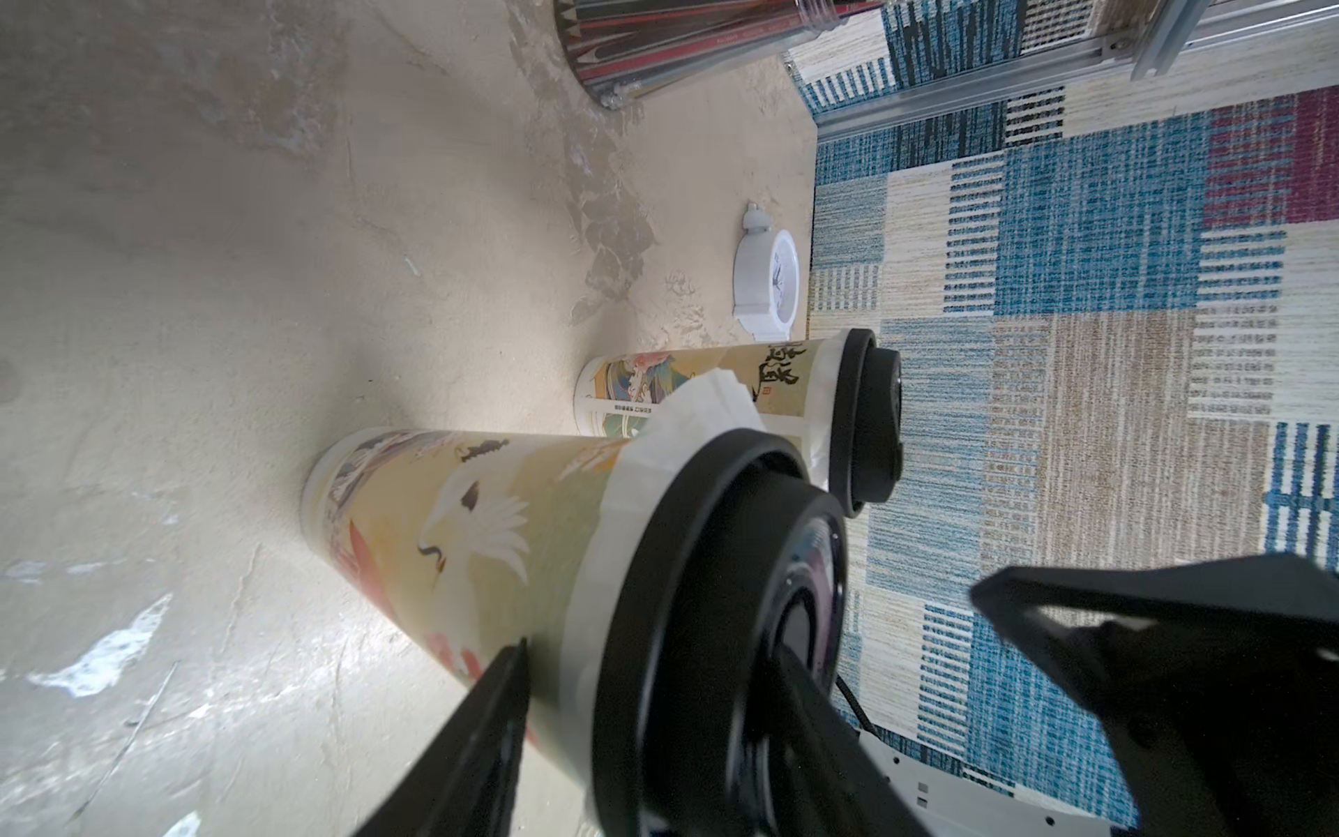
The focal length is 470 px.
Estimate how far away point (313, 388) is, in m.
0.182
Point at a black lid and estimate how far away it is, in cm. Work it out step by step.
Pixel: (862, 451)
Edges: (866, 329), (866, 501)
Span in pixels = 501 - 329 = 172 px
Actual span: about 8.1 cm
Distance = focal length * actual span / span in pixels = 470 * 8.1 / 172 = 22.1 cm
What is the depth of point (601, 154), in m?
0.312
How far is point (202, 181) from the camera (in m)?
0.153
